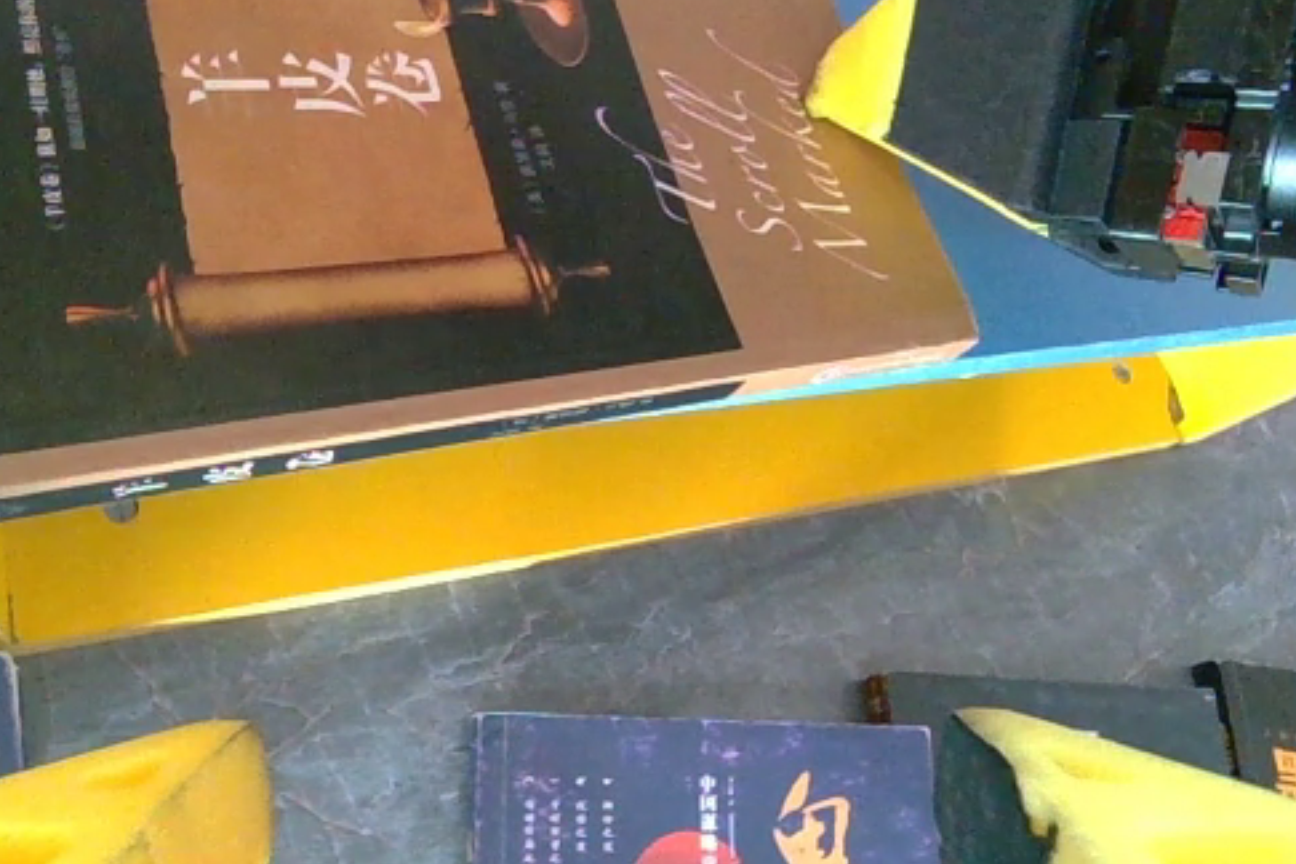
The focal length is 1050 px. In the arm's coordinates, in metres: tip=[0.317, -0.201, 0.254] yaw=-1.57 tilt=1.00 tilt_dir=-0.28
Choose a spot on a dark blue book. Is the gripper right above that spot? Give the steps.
Dark blue book: at (721, 860)
Going straight down, the gripper lands at: (406, 838)
Offset right in the image ≈ 0.127 m
Offset up in the image ≈ 0.007 m (measured in the arm's xy plane; from this camera angle, the point appears below the landing spot)
Image right, in the arm's axes = (cos(yaw), sin(yaw)) = (cos(-1.57), sin(-1.57)) = (0.001, -1.000)
Image up, in the arm's axes = (-sin(yaw), cos(yaw)) = (1.000, 0.001)
Move = offset right × image right + offset up × image up = 0.127 × (0.001, -1.000) + 0.007 × (1.000, 0.001) = (0.007, -0.127) m
Target = tip + move = (0.317, -0.201) + (0.007, -0.127) = (0.324, -0.328) m
Length of the move = √(0.007² + (-0.127)²) = 0.127 m
Lined up (within 0.02 m)? 0.127 ≥ 0.02, so no
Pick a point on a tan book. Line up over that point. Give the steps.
Tan book: at (334, 140)
Going straight down, the gripper lands at: (406, 838)
Offset right in the image ≈ -0.025 m
Offset up in the image ≈ 0.122 m
Image right, in the arm's axes = (cos(yaw), sin(yaw)) = (cos(-1.57), sin(-1.57)) = (0.001, -1.000)
Image up, in the arm's axes = (-sin(yaw), cos(yaw)) = (1.000, 0.001)
Move = offset right × image right + offset up × image up = -0.025 × (0.001, -1.000) + 0.122 × (1.000, 0.001) = (0.122, 0.025) m
Target = tip + move = (0.317, -0.201) + (0.122, 0.025) = (0.439, -0.176) m
Length of the move = √(0.122² + 0.025²) = 0.125 m
Lined up to begin with (within 0.02 m)? 0.125 ≥ 0.02, so no
